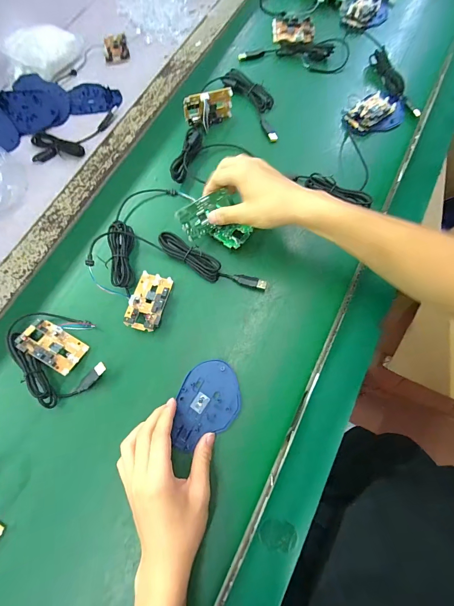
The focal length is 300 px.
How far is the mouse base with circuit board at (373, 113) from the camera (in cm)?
50.5
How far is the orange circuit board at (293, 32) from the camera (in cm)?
57.1
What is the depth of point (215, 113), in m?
0.45
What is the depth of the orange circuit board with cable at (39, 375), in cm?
37.5
